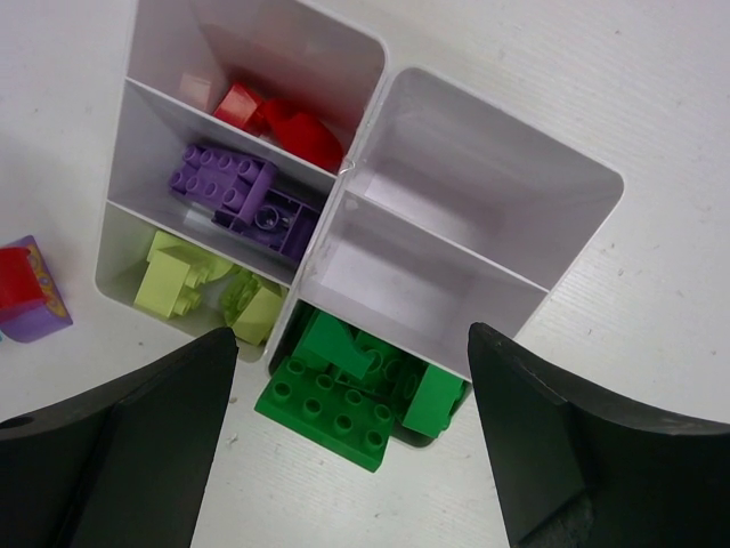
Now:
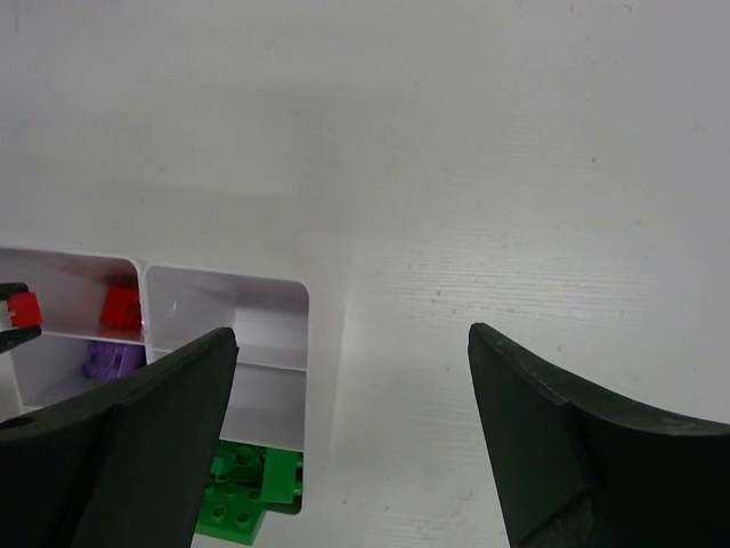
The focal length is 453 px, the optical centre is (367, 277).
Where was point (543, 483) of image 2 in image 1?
on the gripper
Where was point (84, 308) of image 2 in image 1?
[200, 98]
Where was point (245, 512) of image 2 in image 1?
[376, 431]
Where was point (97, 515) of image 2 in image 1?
on the gripper
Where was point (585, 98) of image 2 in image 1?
out of view
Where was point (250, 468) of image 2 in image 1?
[375, 377]
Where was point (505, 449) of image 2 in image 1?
on the gripper
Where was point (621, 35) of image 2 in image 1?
out of view
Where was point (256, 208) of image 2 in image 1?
[436, 57]
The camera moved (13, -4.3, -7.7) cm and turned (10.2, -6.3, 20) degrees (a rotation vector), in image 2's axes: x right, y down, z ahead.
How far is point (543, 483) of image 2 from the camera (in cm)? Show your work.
Same point in image 1: it moves with the camera, so can't triangulate
Depth ≈ 8.6 cm
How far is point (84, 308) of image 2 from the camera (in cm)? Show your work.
Same point in image 1: (200, 98)
Lens distortion: small
With the camera's turn undone = (200, 98) rotated by (-10.2, 6.3, -20) degrees = (226, 243)
Shift in x = 226 − 84 = 142 px
Pixels from centre = 226 − 367 = -141 px
Depth = (focal length × move right − pixels from centre × move ahead) ÷ shift = (453 × 13 − (-141) × (-7.7)) ÷ 142 = (5889 − 1085.7) ÷ 142 = 4803.3 ÷ 142 = 33.8 cm
